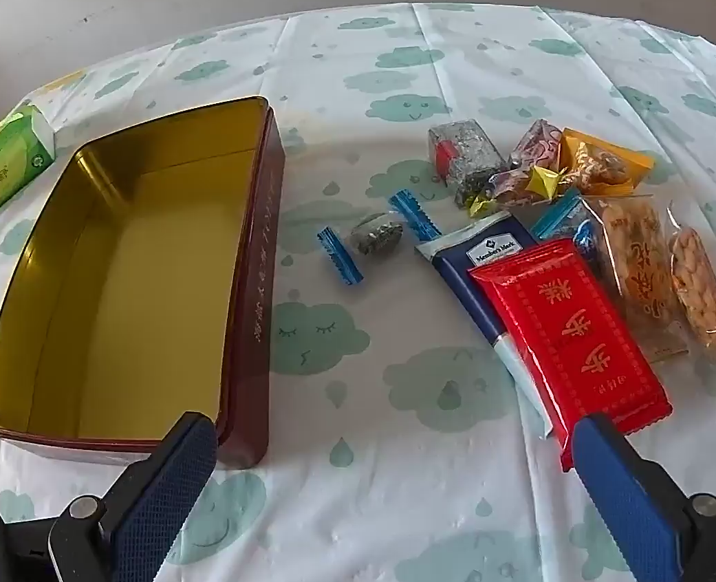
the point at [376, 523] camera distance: 0.168 meters
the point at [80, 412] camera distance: 0.213 meters
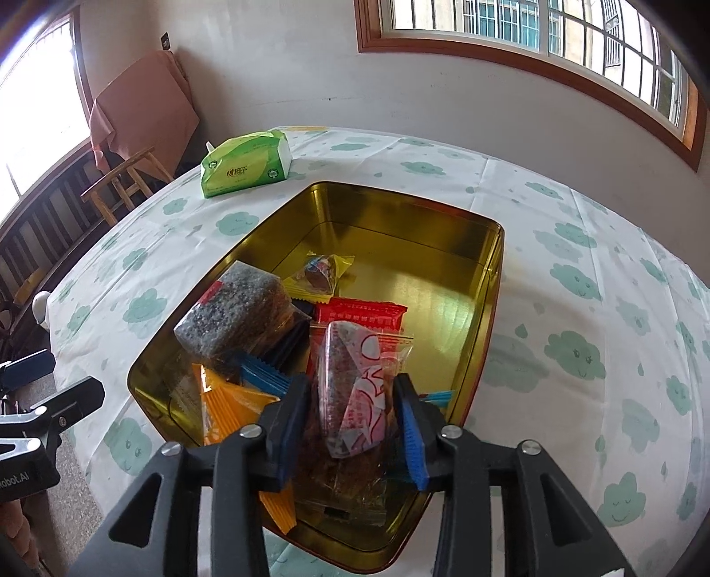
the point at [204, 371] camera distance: 0.121 meters
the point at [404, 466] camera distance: 0.115 meters
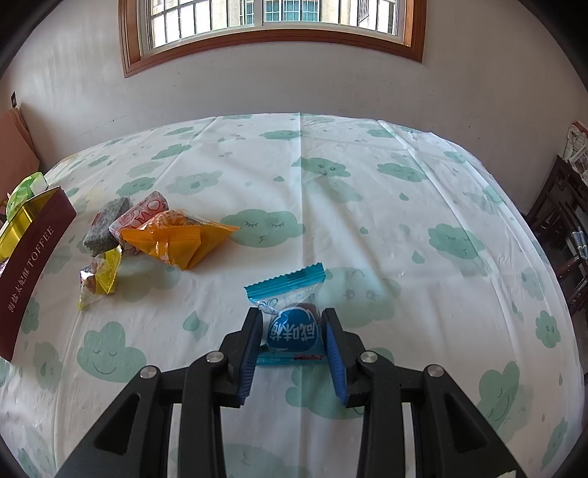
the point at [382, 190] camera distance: 0.218 meters
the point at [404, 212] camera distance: 0.196 meters
